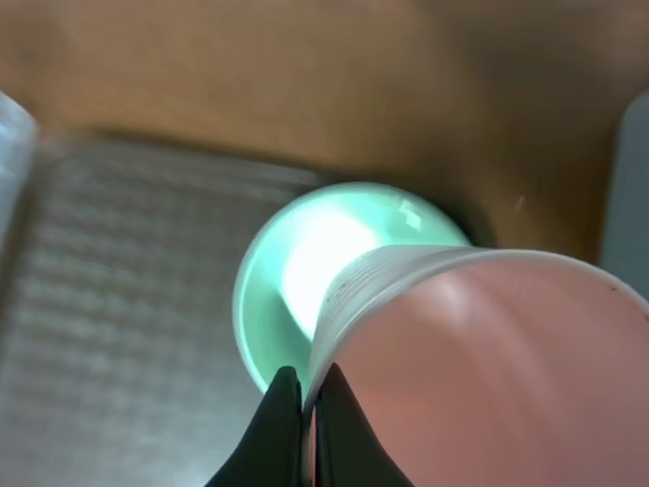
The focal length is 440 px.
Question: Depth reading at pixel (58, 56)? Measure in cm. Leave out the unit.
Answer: 29.4

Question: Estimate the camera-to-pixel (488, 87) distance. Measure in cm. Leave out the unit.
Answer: 28.3

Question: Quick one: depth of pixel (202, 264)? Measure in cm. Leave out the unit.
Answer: 26.8

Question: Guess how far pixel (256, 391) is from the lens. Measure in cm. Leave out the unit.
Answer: 25.7

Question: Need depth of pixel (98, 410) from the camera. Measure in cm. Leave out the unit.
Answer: 25.7

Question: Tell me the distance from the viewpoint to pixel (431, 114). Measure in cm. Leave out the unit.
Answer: 28.1

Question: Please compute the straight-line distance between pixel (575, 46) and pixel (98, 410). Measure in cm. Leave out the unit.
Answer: 37.4

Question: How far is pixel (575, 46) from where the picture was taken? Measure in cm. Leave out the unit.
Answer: 28.6

